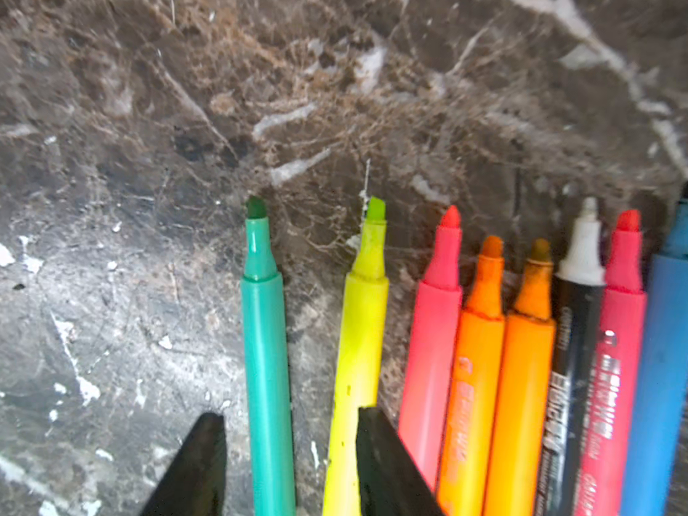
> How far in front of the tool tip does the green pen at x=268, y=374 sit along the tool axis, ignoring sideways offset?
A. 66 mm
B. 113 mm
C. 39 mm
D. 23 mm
C
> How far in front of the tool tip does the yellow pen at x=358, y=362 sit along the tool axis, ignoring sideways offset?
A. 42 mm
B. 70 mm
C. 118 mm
A
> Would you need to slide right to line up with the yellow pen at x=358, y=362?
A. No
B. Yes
B
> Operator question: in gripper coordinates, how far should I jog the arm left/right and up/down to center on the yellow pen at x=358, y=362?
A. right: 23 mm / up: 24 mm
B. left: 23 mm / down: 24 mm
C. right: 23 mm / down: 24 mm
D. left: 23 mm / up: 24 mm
C
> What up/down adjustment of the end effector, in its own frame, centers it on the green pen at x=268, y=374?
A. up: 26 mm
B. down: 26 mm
B
